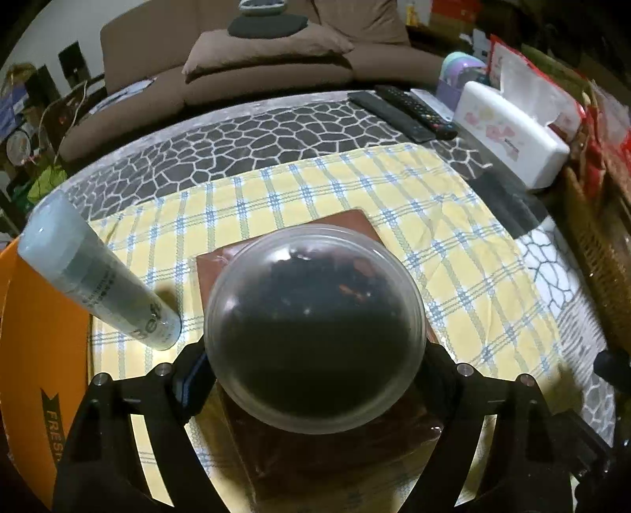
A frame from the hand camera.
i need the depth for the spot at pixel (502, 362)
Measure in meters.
0.123 m

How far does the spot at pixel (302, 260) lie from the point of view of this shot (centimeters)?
9.6 cm

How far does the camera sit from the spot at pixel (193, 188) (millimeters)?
223 mm

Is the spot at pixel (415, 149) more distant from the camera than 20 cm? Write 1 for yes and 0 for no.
1

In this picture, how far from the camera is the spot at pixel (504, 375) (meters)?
0.117 m

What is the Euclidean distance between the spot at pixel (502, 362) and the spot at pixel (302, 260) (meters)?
0.161 m

